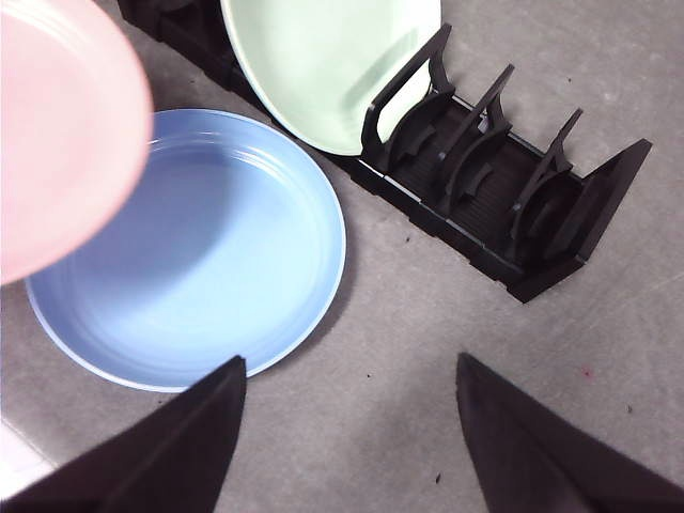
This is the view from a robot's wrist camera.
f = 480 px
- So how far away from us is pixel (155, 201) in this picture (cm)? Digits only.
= 34.2
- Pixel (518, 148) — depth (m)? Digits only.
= 0.395
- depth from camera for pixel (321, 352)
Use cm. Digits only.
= 32.2
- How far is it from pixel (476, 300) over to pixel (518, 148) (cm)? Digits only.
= 13.6
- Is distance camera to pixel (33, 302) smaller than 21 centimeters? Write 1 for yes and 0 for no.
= 0
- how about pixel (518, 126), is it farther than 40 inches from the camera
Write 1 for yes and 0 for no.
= 0
